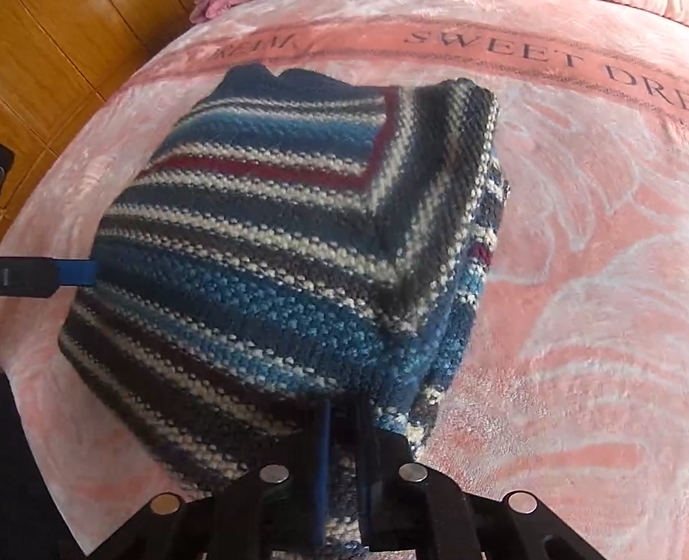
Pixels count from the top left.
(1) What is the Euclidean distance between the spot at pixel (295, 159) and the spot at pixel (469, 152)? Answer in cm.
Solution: 8.3 centimeters
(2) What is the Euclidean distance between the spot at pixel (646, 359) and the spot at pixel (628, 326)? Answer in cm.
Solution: 2.0 centimeters
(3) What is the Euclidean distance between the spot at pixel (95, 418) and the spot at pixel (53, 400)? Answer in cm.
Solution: 6.9 centimeters
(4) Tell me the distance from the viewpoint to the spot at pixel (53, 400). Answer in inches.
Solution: 8.5 inches
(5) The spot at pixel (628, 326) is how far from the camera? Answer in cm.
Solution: 13.9 centimeters
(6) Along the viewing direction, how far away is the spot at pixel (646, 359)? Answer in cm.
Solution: 12.7 centimeters
